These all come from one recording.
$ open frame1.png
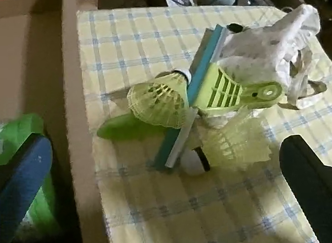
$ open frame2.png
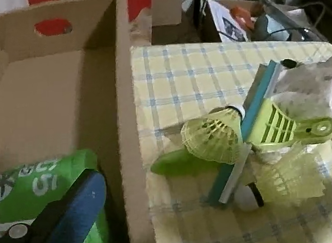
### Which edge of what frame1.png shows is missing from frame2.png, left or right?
Right.

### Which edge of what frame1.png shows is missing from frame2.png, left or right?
Right.

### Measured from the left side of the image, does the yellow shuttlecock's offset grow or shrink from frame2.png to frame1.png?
Shrink.

